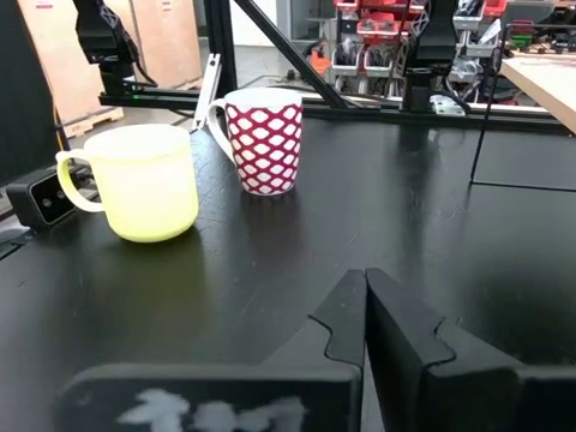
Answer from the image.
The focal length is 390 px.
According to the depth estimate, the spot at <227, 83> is 75.8cm from the camera.
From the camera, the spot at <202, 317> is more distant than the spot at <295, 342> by 23.1cm.
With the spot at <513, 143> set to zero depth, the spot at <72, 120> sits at 214.8cm.
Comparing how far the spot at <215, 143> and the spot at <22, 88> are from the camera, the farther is the spot at <22, 88>.
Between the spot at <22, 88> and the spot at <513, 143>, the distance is 252.7cm.
